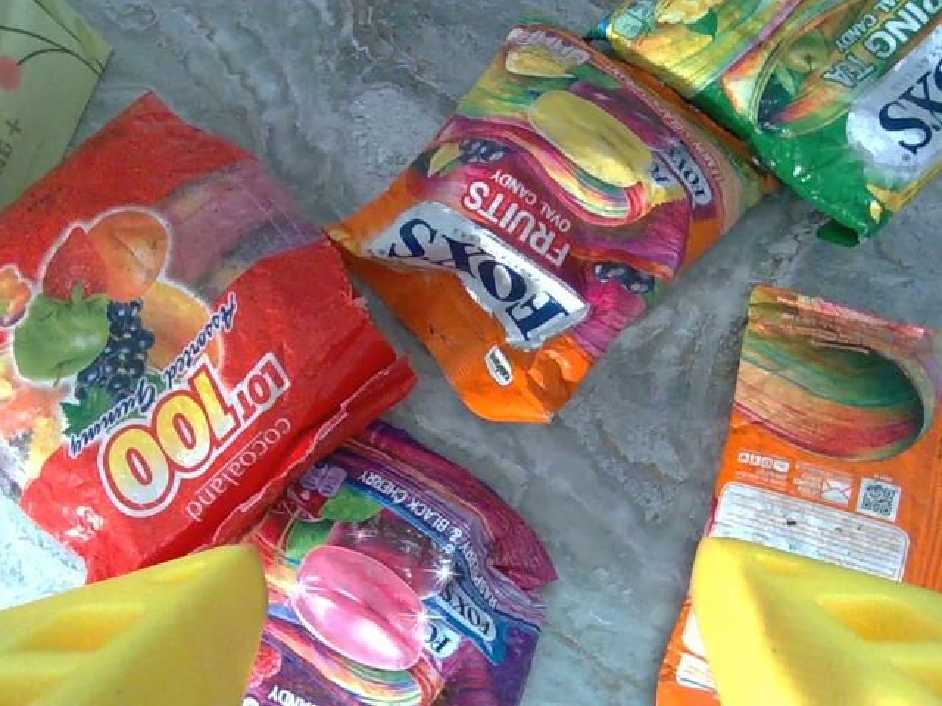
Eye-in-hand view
In a mirrored, selfie-style preview of this shot, which way from the yellow-green packet near 53,58 is the orange packet near 829,469: left or right? Return JSON.
Answer: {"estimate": "left"}
To put a marker next to the orange packet near 829,469 on the side farthest from the yellow-green packet near 53,58, should it go on the right or left of the orange packet near 829,469 in the photo? Return JSON.
Answer: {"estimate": "right"}
If y counts upward from the bottom of the image, does min(y of the yellow-green packet near 53,58, y of the orange packet near 829,469) equal the y of the yellow-green packet near 53,58? Return JSON.
Answer: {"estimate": "no"}
